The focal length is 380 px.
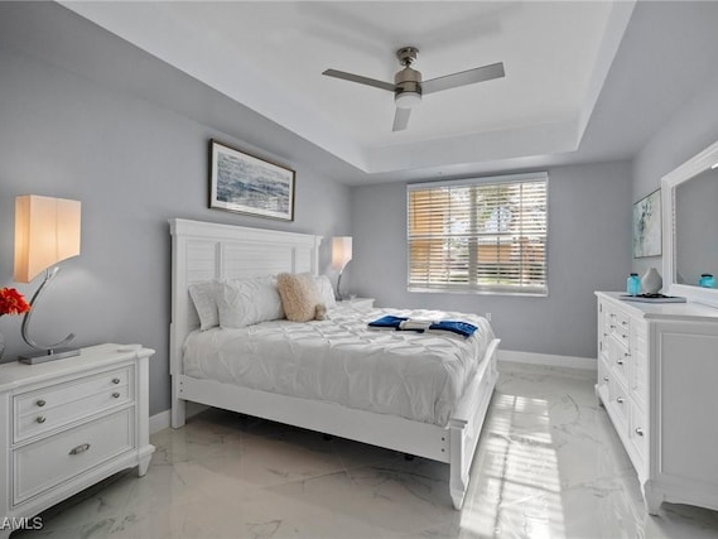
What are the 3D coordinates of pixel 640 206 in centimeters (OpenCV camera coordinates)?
(271, -61, 361)

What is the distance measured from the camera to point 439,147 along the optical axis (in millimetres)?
4428

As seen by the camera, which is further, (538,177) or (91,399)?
(538,177)

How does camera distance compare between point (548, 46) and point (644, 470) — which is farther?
point (548, 46)

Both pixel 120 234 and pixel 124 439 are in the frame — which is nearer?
pixel 124 439

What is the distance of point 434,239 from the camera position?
5147 mm

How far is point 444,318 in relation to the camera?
10.7 feet

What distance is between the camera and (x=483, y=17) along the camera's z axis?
2262 millimetres

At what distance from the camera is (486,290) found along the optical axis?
15.8ft

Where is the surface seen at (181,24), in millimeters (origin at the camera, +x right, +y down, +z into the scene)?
(-1087, -1496, 2301)

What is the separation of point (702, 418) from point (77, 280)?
3.43m

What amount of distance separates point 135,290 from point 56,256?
2.53 feet

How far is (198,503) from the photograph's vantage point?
6.35ft

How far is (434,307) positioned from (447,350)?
2.91 metres

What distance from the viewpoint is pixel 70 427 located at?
1.84m

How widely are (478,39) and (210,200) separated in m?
2.38

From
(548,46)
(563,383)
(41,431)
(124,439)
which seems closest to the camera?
(41,431)

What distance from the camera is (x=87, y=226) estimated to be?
7.77 ft

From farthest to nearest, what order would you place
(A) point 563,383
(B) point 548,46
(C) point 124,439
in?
(A) point 563,383, (B) point 548,46, (C) point 124,439

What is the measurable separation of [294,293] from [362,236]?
2475mm

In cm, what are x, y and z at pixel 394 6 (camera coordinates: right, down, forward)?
(20, -151, 217)

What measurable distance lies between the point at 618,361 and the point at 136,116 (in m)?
3.74

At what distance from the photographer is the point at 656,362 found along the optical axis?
1.84 m
